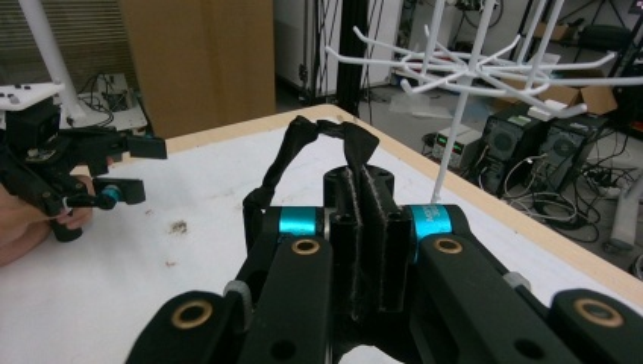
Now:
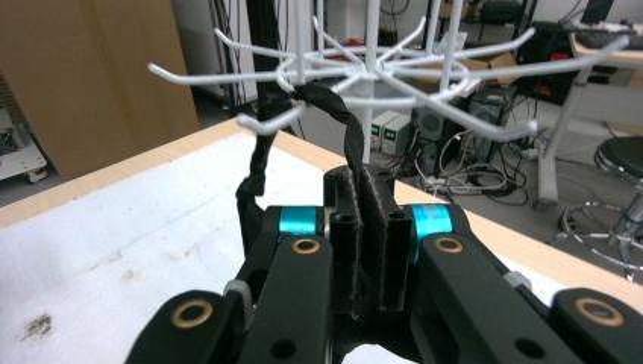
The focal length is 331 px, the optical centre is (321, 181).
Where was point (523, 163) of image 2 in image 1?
[600, 200]
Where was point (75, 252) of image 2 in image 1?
[200, 184]
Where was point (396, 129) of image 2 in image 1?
[465, 143]
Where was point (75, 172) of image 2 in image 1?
[166, 134]
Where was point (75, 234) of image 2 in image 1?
[199, 171]
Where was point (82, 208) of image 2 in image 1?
[203, 154]
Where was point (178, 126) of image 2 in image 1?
[257, 109]
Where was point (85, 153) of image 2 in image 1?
[177, 120]
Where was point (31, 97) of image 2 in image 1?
[146, 66]
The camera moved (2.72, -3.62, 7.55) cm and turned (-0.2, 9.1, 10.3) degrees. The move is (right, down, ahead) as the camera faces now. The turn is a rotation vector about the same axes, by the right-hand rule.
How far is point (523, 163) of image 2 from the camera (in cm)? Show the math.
Match in image 1: (600, 200)
Lens distortion: small
With the camera's turn undone = (600, 200) rotated by (0.2, -9.1, -10.3) degrees = (519, 156)
Shift in y = 156 - 163 = -7 px, too small to triangulate
Depth by eye ~ 170.5 cm
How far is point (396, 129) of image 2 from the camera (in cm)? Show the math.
Match in image 1: (465, 143)
Lens distortion: small
With the camera's turn undone = (465, 143) rotated by (0.2, -9.1, -10.3) degrees = (398, 125)
Shift in y = 125 - 129 = -4 px, too small to triangulate
Depth by eye ~ 167.0 cm
